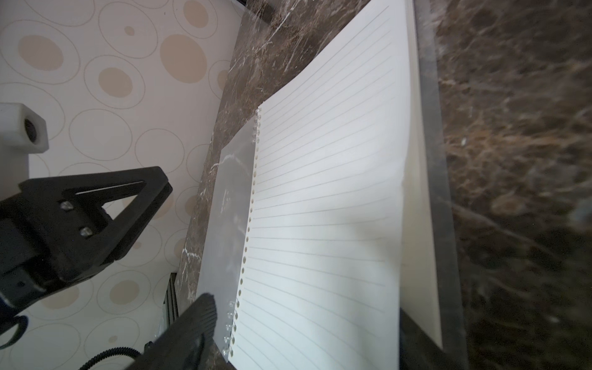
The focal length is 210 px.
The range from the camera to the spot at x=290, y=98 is 0.220 m.
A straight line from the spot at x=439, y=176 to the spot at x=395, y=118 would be 0.038 m long.
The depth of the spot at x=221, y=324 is 0.240 m.
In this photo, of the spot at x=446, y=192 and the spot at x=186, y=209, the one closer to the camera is the spot at x=446, y=192.
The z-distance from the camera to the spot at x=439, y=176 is 0.094 m.
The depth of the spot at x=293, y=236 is 0.162 m.
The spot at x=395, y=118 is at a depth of 0.114 m.
